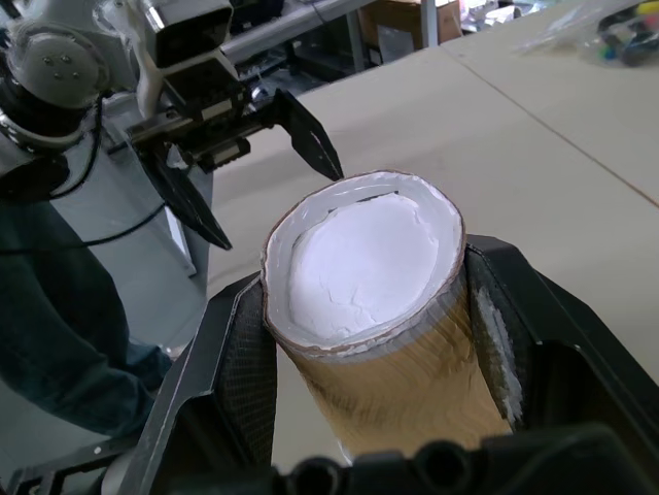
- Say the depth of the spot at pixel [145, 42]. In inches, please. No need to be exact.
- It's about 8 inches away.
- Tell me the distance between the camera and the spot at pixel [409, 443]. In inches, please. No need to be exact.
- It's about 4 inches away.
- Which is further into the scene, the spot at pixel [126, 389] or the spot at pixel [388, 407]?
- The spot at pixel [126, 389] is the farther one.
